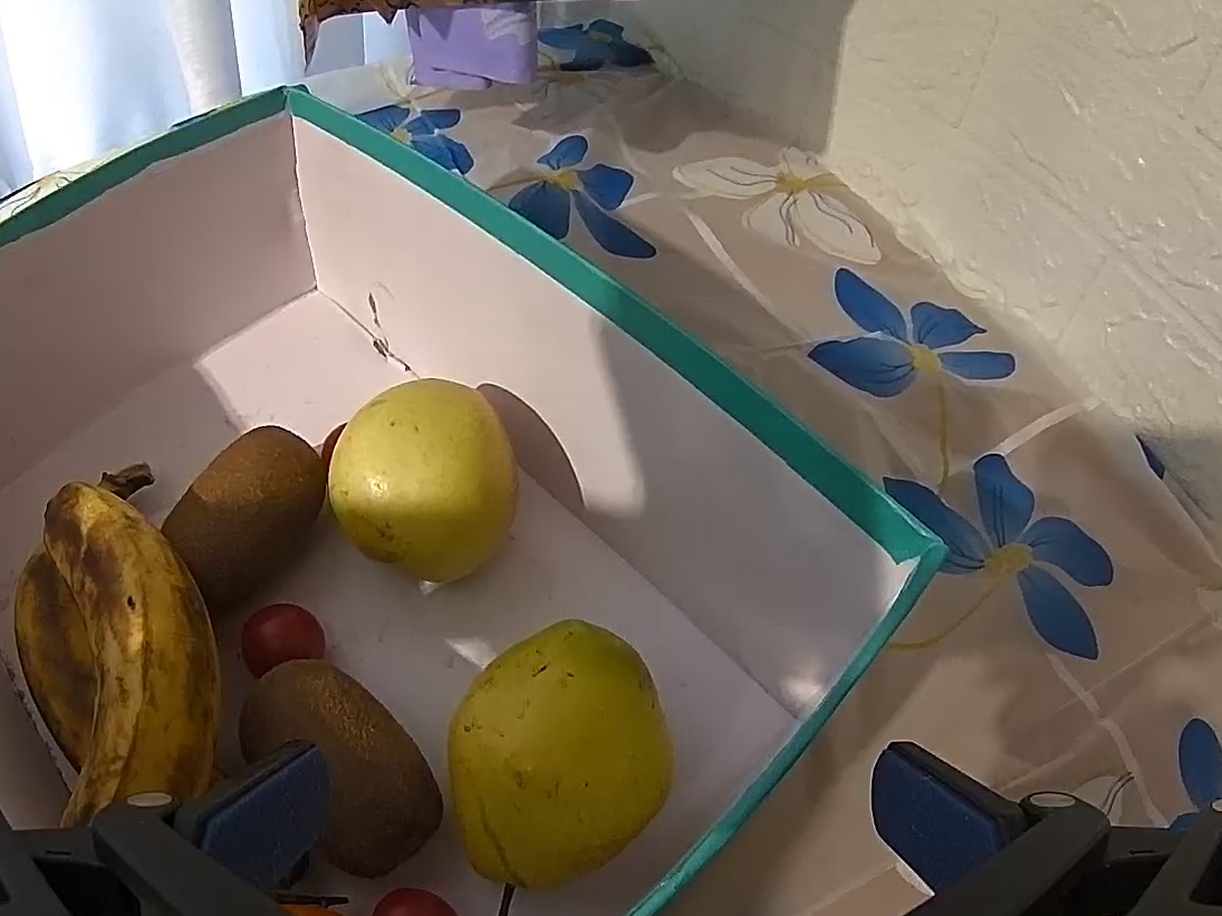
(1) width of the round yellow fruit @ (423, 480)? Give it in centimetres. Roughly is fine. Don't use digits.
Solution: six centimetres
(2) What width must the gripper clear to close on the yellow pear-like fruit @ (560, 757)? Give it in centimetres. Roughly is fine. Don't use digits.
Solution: six centimetres
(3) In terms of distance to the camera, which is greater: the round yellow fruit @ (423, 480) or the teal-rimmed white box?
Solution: the teal-rimmed white box
